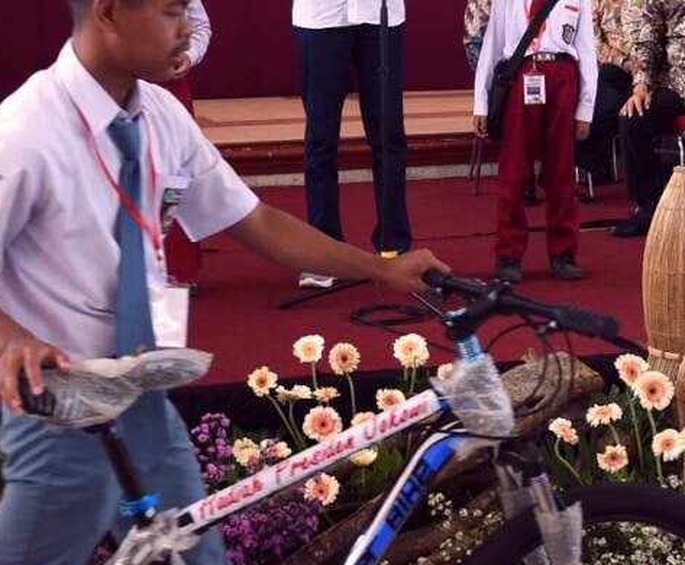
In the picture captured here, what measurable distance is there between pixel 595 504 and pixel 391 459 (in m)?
1.25

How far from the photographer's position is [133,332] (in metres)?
2.15

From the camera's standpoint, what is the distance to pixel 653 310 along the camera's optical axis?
3.52 m

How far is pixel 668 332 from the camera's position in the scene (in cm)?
351

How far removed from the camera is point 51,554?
7.20ft

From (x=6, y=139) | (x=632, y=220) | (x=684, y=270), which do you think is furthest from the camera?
(x=632, y=220)

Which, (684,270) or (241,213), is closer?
(241,213)

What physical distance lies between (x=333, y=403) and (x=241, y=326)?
1040 mm

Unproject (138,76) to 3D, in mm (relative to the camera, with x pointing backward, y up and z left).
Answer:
(-2174, 279, 274)

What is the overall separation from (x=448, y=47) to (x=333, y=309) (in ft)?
17.1

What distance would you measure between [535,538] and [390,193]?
303 centimetres

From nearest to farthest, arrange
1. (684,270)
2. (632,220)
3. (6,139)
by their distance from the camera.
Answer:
(6,139) < (684,270) < (632,220)

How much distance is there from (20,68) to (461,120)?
104 inches

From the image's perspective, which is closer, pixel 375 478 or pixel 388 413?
pixel 388 413

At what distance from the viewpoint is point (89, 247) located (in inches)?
84.0

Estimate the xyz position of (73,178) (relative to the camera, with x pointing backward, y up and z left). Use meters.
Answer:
(-2.11, 0.14, 0.35)

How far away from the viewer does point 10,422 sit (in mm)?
2175

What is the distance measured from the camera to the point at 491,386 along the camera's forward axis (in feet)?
7.10

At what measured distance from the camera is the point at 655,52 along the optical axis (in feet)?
20.9

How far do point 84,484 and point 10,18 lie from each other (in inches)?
290

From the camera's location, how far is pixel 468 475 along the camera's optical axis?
137 inches

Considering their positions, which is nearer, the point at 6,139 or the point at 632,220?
the point at 6,139

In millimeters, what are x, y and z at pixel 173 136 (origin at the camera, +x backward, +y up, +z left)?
(-2259, 205, 237)
